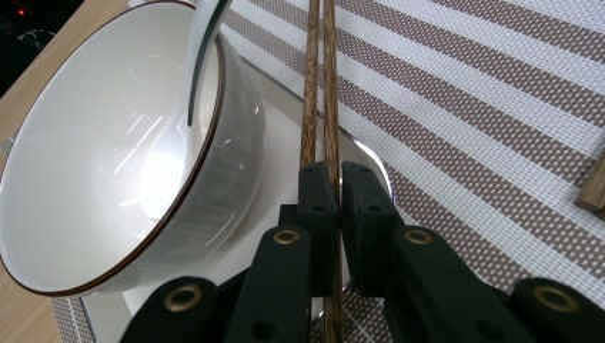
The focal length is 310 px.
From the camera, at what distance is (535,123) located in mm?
119

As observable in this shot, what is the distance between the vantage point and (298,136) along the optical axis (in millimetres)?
158

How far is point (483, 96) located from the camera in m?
0.13

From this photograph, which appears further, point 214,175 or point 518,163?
point 518,163

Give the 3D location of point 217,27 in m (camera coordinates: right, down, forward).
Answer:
(-0.027, -0.045, 0.097)

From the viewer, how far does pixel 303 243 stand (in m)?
0.07

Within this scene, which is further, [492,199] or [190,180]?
[492,199]

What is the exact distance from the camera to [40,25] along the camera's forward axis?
1.29 m

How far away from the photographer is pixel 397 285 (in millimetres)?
72

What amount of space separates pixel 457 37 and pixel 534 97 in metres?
0.04

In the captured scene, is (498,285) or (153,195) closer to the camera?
(498,285)

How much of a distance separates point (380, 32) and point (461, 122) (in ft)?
0.22

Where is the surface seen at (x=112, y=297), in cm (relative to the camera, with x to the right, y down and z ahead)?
(-10.4, 6.9, 16.7)

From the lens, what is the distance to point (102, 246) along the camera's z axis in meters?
0.14

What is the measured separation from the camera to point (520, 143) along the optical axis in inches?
4.70

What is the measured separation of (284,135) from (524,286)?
0.12m

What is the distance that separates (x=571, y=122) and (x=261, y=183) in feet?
0.43
